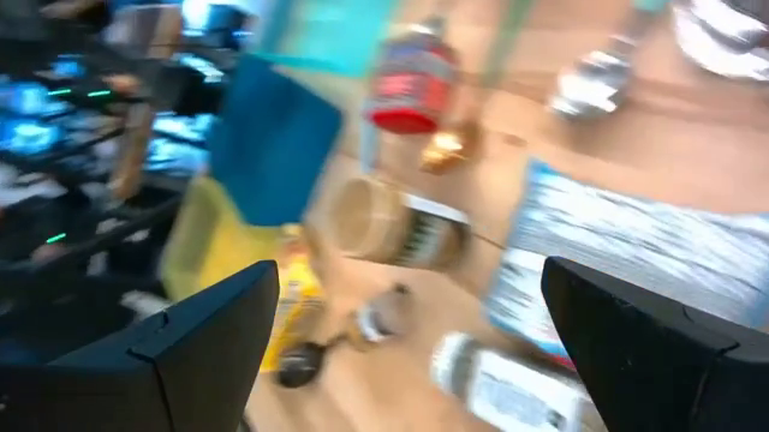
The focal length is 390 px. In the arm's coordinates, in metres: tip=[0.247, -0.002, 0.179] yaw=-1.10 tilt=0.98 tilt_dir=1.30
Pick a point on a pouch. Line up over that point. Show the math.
Pouch: pixel (625, 259)
Going straight down, the gripper lands at: (636, 294)
Offset right in the image: about 0.010 m (measured parallel to the ground, though from here the point appears left of the landing spot)
Offset up in the image: about 0.016 m
Image right, in the arm's axes = (cos(yaw), sin(yaw)) = (cos(-1.10), sin(-1.10)) = (0.454, -0.891)
Image up, in the arm's axes = (-sin(yaw), cos(yaw)) = (0.891, 0.454)
Move = offset right * image right + offset up * image up = 0.010 * (0.454, -0.891) + 0.016 * (0.891, 0.454) = (0.019, -0.002) m
New position = tip + move = (0.247, -0.002) + (0.019, -0.002) = (0.266, -0.004) m
Distance to move = sqrt(0.019^2 + (-0.002)^2) = 0.019 m
Lined up to begin with (within 0.02 m)? 0.019 < 0.02, so yes
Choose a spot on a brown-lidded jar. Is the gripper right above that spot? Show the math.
Brown-lidded jar: pixel (391, 228)
Going straight down, the gripper lands at: (636, 294)
Offset right in the image: about -0.104 m
Offset up in the image: about 0.042 m
Image right, in the arm's axes = (cos(yaw), sin(yaw)) = (cos(-1.10), sin(-1.10)) = (0.454, -0.891)
Image up, in the arm's axes = (-sin(yaw), cos(yaw)) = (0.891, 0.454)
Move = offset right * image right + offset up * image up = -0.104 * (0.454, -0.891) + 0.042 * (0.891, 0.454) = (-0.010, 0.112) m
New position = tip + move = (0.247, -0.002) + (-0.010, 0.112) = (0.237, 0.110) m
Distance to move = sqrt((-0.010)^2 + 0.112^2) = 0.112 m
Lined up (within 0.02 m)? 0.112 >= 0.02, so no
